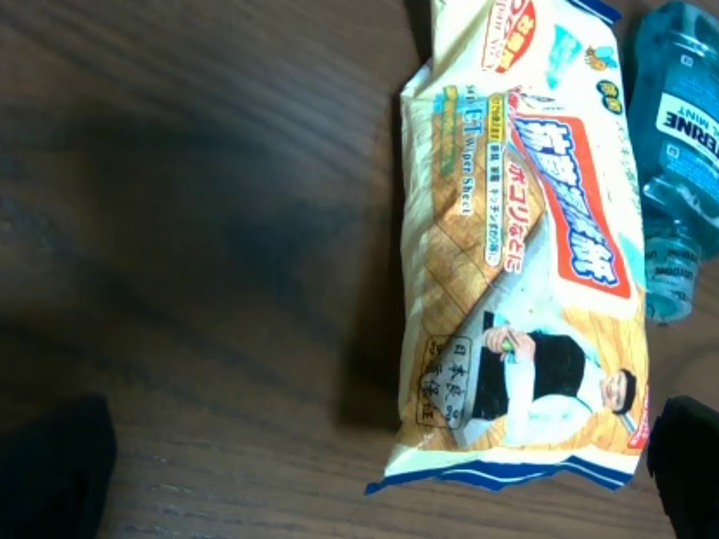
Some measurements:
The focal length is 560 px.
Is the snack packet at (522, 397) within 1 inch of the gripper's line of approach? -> no
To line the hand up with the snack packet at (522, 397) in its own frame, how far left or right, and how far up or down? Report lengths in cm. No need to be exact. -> The gripper should go 4 centimetres right and 5 centimetres down.
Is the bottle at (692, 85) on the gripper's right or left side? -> I'm going with right.
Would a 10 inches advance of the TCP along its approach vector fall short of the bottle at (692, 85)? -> no
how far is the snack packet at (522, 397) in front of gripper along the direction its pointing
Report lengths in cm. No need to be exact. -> Close to 6 centimetres.
